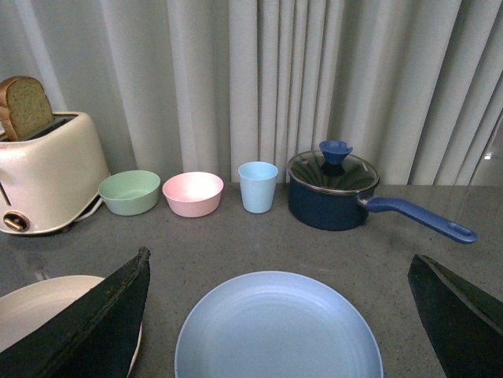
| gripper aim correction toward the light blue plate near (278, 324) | Right 0.025 m, down 0.269 m |
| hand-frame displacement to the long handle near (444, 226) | Right 0.255 m, down 0.183 m, forward 0.271 m |
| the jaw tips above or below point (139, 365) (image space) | Above |
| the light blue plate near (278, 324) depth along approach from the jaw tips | 0.180 m |
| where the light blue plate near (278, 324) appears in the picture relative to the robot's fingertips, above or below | Below |
